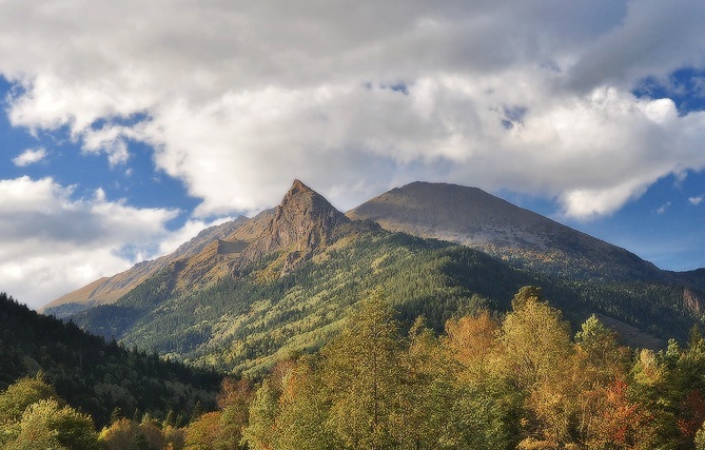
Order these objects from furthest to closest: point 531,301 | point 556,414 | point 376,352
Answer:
point 531,301 → point 556,414 → point 376,352

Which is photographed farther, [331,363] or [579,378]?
[579,378]

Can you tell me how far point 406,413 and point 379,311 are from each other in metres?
7.06

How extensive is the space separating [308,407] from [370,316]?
1022cm

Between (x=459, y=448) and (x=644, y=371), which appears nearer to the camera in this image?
(x=459, y=448)

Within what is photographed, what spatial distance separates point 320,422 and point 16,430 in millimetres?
33828

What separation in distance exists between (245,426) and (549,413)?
38035mm

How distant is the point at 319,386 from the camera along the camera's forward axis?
1848 inches

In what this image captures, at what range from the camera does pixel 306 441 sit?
43.8 meters

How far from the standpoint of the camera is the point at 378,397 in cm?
3953

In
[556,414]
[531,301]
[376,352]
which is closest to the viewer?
[376,352]

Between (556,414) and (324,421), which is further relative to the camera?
(556,414)

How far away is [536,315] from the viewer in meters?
69.3

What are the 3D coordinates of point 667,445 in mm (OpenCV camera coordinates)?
(32453, 22776, 58318)

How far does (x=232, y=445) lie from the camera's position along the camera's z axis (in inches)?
2919

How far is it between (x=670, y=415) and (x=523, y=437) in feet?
51.4

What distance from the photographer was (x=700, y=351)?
75.0 meters

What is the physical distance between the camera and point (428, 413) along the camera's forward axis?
40524 mm

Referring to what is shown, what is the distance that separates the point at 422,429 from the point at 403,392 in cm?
314

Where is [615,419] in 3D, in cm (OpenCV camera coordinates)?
(2658, 1976, 5773)

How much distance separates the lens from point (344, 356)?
4048 cm

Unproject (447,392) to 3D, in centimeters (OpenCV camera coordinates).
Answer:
(694, 1230, 4301)

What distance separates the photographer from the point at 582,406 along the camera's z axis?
5826 cm
